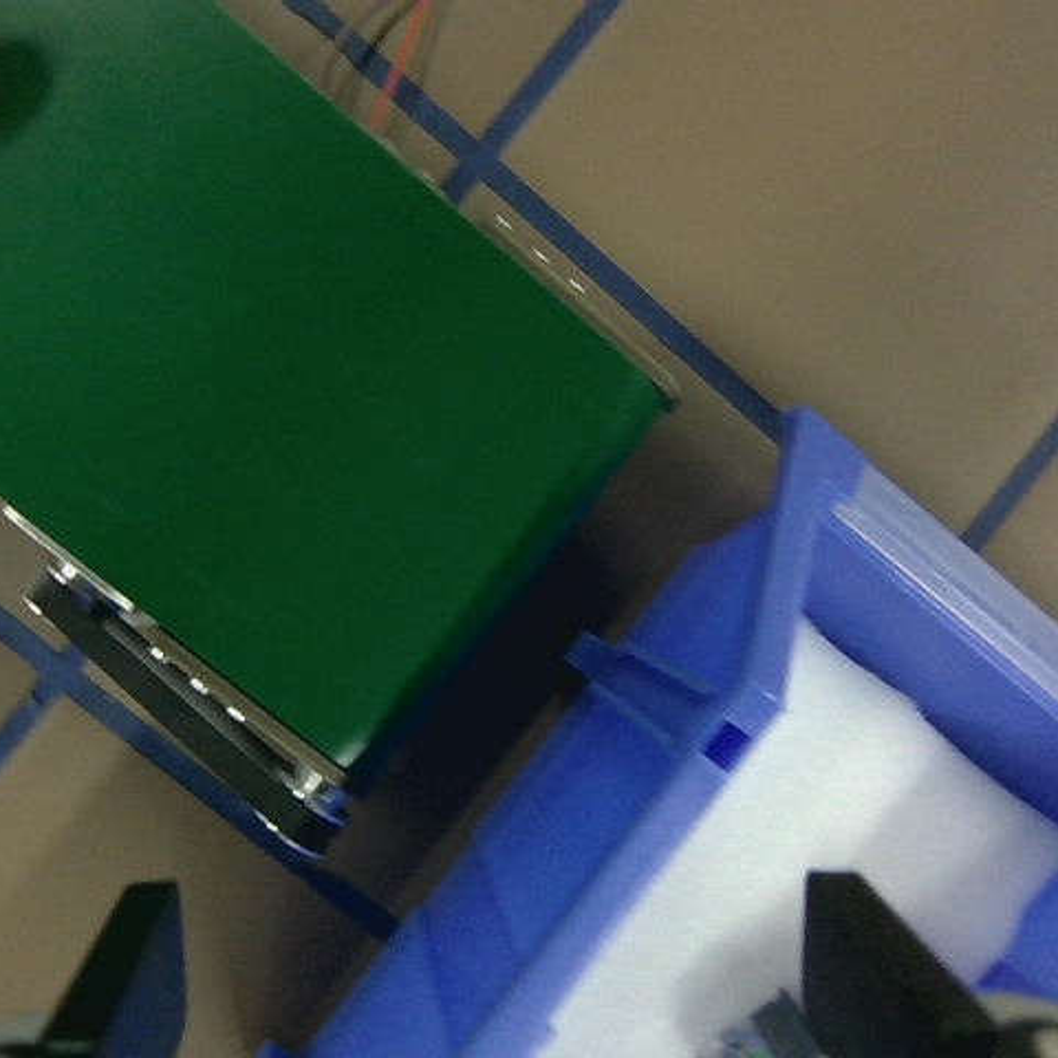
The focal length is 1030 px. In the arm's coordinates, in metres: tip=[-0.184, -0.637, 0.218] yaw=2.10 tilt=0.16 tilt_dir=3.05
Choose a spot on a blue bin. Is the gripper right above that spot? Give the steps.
Blue bin: pixel (472, 979)
Where the gripper would land: (406, 729)
Error right in the image ≈ 0.015 m
Error up in the image ≈ -0.064 m
Image right, in the arm's axes = (cos(yaw), sin(yaw)) = (cos(2.10), sin(2.10)) = (-0.505, 0.863)
Image up, in the arm's axes = (-sin(yaw), cos(yaw)) = (-0.863, -0.505)
Move = error right × image right + error up × image up = 0.015 × (-0.505, 0.863) + (-0.064) × (-0.863, -0.505) = (0.048, 0.045) m
Goal = tip + move = (-0.184, -0.637) + (0.048, 0.045) = (-0.136, -0.592) m
Distance to move = √(0.048² + 0.045²) = 0.066 m
Lined up (within 0.02 m)? 0.066 ≥ 0.02, so no
